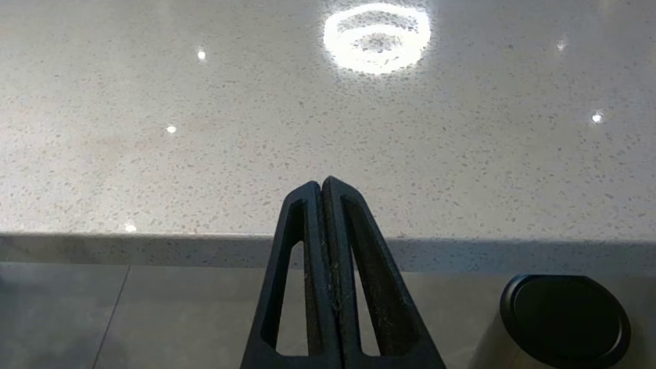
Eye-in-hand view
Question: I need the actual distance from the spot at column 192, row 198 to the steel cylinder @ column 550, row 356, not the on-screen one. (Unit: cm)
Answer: About 69.2 centimetres

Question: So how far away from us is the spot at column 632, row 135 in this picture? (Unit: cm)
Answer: About 39.0 centimetres

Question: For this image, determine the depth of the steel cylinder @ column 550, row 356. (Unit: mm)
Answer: About 812 millimetres

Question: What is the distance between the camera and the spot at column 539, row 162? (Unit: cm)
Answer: About 37.3 centimetres

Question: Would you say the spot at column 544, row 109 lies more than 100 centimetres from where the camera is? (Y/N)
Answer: N

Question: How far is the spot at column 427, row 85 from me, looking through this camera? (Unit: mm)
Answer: About 444 millimetres

